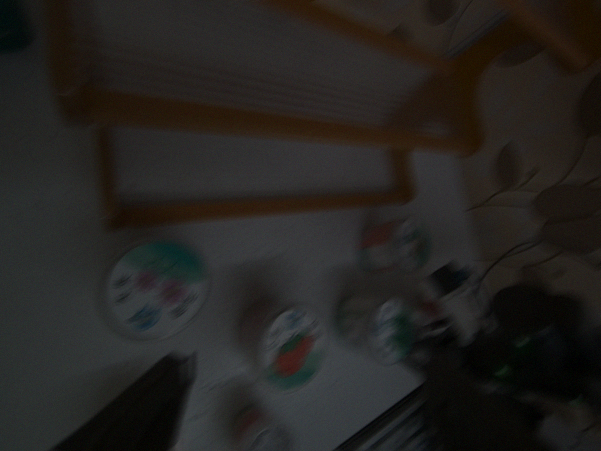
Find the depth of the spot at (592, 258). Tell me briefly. Somewhere near 20.7 inches.
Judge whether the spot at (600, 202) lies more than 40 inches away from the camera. No.
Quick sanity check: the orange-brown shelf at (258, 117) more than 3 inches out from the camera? Yes.
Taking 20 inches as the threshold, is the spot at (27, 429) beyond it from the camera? No.
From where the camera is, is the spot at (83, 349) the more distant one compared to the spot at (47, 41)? Yes.
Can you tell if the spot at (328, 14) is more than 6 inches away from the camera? Yes.
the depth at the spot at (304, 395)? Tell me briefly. Looks like 14.1 inches.
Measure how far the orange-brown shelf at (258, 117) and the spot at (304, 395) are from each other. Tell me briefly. roughly 13.7 inches
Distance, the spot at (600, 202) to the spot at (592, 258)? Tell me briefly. The distance is about 4.5 inches.
